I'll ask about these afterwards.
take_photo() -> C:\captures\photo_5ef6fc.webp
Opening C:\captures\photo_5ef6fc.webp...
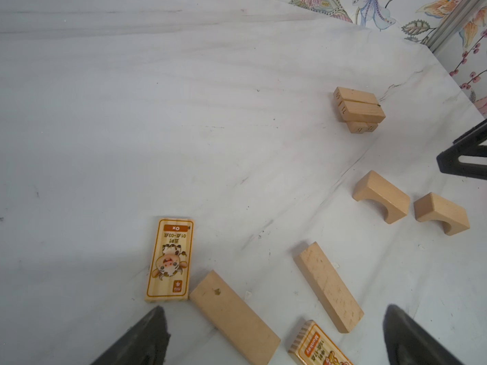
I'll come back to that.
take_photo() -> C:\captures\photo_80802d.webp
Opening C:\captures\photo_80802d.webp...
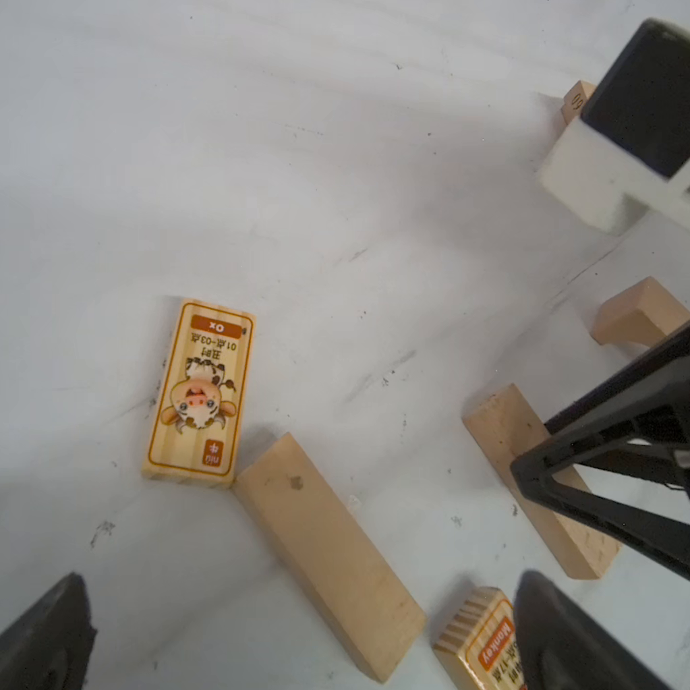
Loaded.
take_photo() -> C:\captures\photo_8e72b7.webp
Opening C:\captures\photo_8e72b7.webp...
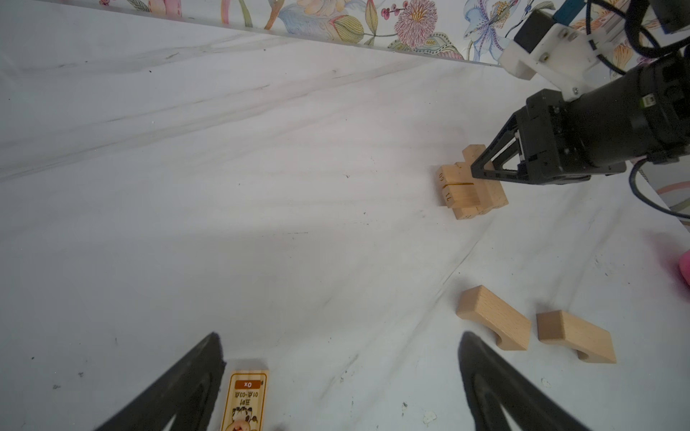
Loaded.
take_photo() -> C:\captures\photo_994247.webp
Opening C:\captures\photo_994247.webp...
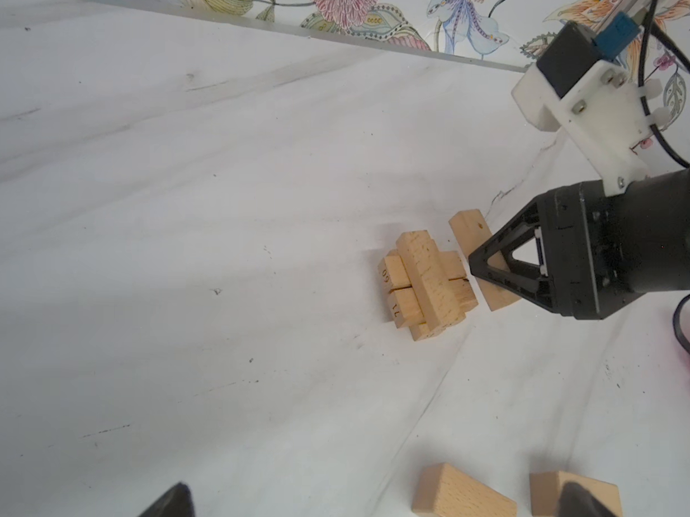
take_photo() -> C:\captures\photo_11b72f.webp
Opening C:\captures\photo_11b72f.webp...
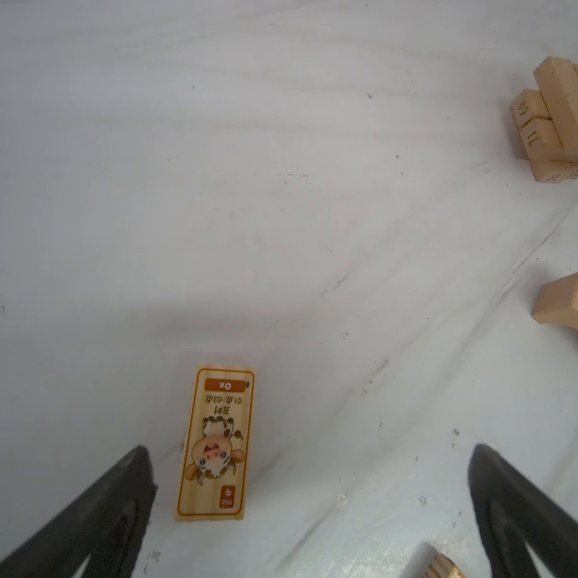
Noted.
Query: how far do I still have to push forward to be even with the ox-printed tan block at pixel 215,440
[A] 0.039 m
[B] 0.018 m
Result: [A]
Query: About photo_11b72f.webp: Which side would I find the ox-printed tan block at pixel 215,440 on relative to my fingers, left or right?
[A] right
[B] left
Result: [B]
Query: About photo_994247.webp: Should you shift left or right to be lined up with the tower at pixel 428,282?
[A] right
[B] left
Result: [A]
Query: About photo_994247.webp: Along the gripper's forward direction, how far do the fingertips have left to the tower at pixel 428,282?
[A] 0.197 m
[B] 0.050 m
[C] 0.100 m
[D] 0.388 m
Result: [A]
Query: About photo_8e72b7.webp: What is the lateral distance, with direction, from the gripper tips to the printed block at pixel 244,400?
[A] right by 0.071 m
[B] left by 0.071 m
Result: [B]
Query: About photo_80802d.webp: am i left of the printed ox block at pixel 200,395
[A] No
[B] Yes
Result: [A]
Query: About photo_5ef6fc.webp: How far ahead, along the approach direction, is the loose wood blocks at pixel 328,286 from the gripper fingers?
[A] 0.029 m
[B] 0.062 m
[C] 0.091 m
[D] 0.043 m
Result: [C]
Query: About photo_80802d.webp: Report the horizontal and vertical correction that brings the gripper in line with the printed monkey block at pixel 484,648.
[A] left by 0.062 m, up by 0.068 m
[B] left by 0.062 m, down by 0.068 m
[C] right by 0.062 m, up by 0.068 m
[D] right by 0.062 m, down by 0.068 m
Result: [D]
